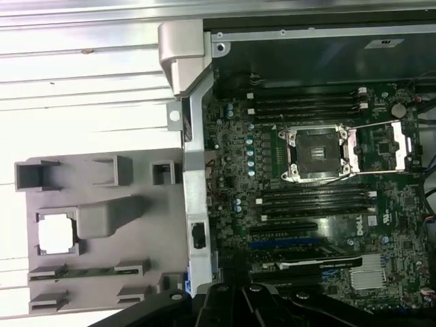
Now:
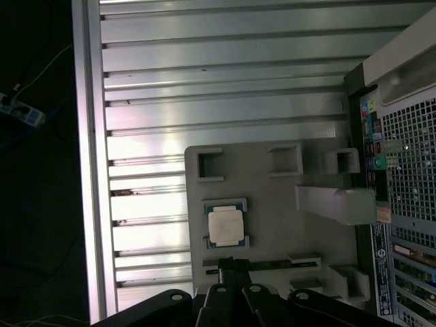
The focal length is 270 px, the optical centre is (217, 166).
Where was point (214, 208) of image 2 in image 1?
[45, 217]
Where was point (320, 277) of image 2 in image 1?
[152, 284]
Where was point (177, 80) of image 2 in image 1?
[22, 94]
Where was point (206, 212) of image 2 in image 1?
[37, 220]
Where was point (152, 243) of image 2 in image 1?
out of view
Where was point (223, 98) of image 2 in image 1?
[65, 111]
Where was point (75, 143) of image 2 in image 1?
hidden
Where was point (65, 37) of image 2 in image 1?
hidden
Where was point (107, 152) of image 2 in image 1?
out of view
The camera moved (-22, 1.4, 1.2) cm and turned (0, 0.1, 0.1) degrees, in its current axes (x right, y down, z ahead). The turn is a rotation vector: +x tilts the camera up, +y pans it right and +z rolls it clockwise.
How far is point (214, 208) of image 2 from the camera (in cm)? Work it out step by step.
Match in image 1: (45, 217)
Lens distortion: small
With the camera's turn undone = (45, 217) rotated by (0, -0.1, -0.1) degrees = (44, 217)
Parallax in x = 44 - 214 = -170 px
Pixels from centre = 44 - 217 = -173 px
Depth = (focal length * move right - pixels from centre * move ahead) / parallax = (270 * (-22) - (-173) * 1.2) / (-170) = (-5940 - (-207.6)) / (-170) = -5732.4 / (-170) = 33.7 cm
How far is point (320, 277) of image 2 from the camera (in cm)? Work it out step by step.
Match in image 1: (152, 284)
Lens distortion: small
With the camera's turn undone = (152, 284) rotated by (0, -0.1, -0.1) degrees = (152, 284)
Parallax in x = 152 - 320 = -168 px
Pixels from centre = 152 - 217 = -65 px
Depth = (focal length * move right - pixels from centre * move ahead) / parallax = (270 * (-22) - (-65) * 1.2) / (-168) = (-5940 - (-78)) / (-168) = -5862 / (-168) = 34.9 cm
